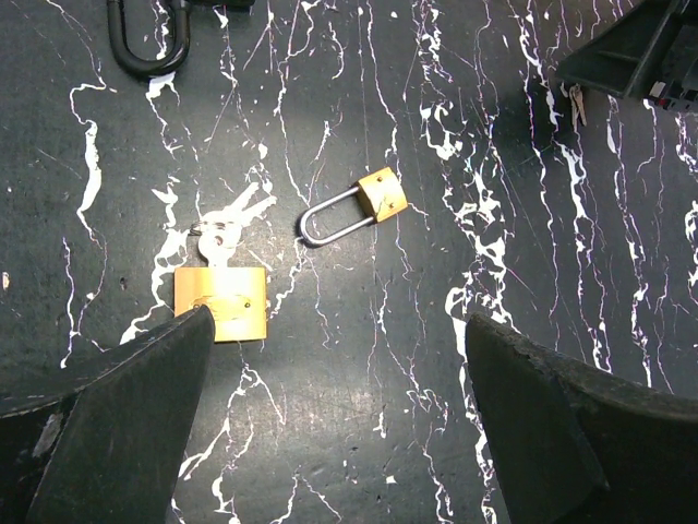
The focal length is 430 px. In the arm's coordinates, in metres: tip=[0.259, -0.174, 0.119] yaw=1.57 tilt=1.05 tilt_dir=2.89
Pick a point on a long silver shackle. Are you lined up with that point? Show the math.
Long silver shackle: pixel (335, 201)
Going straight down, the gripper lands at: (265, 318)
Gap right in the picture ≈ 0.040 m
Gap up in the picture ≈ 0.072 m
Picture right, in the arm's axes = (cos(yaw), sin(yaw)) = (cos(1.57), sin(1.57)) = (0.001, 1.000)
Picture up, in the arm's axes = (-sin(yaw), cos(yaw)) = (-1.000, 0.001)
Move = gap right * picture right + gap up * picture up = 0.040 * (0.001, 1.000) + 0.072 * (-1.000, 0.001) = (-0.072, 0.040) m
Target = tip + move = (0.259, -0.174) + (-0.072, 0.040) = (0.187, -0.134) m
Length of the move = sqrt((-0.072)^2 + 0.040^2) = 0.082 m
Lined up (within 0.02 m)? 0.082 >= 0.02, so no
